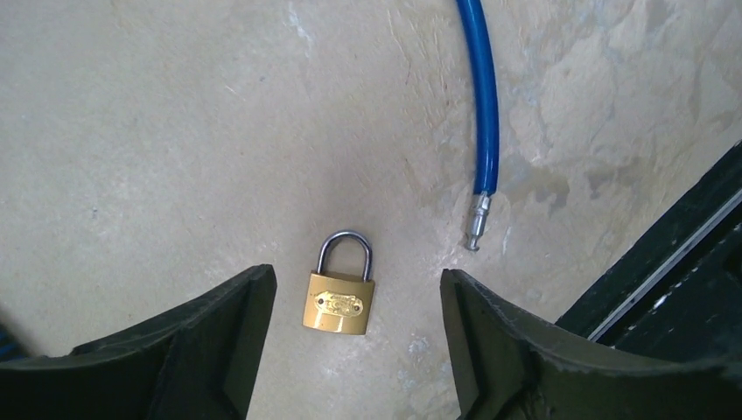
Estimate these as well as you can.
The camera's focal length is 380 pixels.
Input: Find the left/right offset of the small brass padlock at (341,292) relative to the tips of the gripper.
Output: 0.01m to the left, more or less.
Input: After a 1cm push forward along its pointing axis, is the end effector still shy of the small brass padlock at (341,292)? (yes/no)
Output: yes
